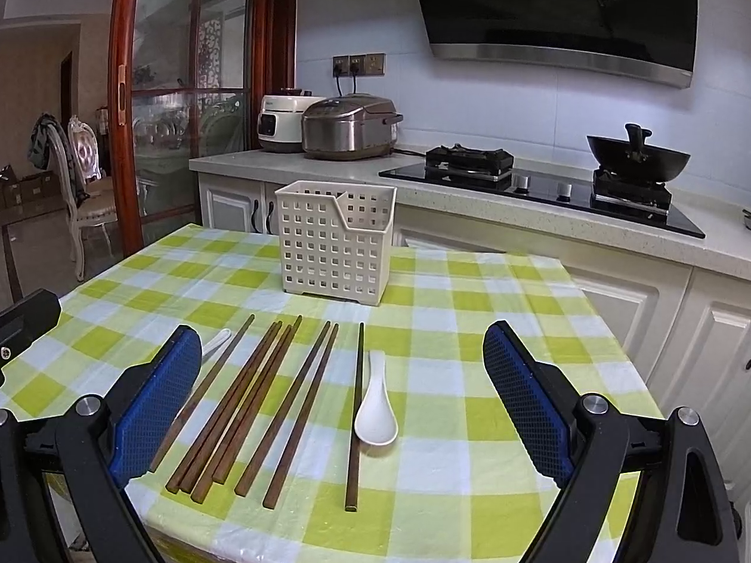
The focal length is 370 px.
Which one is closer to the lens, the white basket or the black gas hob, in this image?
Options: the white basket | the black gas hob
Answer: the white basket
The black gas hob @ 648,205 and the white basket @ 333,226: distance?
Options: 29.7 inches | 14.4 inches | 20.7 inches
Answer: 29.7 inches
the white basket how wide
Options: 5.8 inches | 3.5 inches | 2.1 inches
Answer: 5.8 inches
